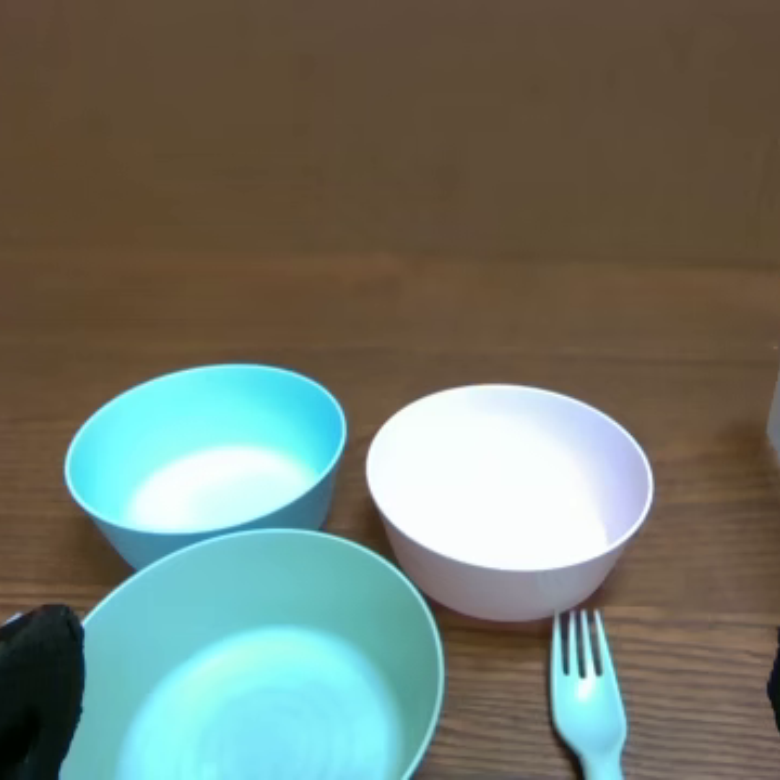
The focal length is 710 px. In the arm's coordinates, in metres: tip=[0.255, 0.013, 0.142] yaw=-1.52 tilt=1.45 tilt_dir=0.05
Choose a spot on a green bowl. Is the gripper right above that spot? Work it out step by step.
Green bowl: at (258, 664)
Where the gripper would land: below the picture
Error right in the picture: about -0.061 m
Error up in the picture: about 0.102 m
Picture right, in the arm's axes = (cos(yaw), sin(yaw)) = (cos(-1.52), sin(-1.52)) = (0.051, -0.999)
Picture up, in the arm's axes = (-sin(yaw), cos(yaw)) = (0.999, 0.051)
Move = error right * picture right + error up * picture up = -0.061 * (0.051, -0.999) + 0.102 * (0.999, 0.051) = (0.099, 0.066) m
Target = tip + move = (0.255, 0.013) + (0.099, 0.066) = (0.354, 0.079) m
Distance to move = sqrt(0.099^2 + 0.066^2) = 0.119 m
Lined up (within 0.02 m)? 0.119 >= 0.02, so no
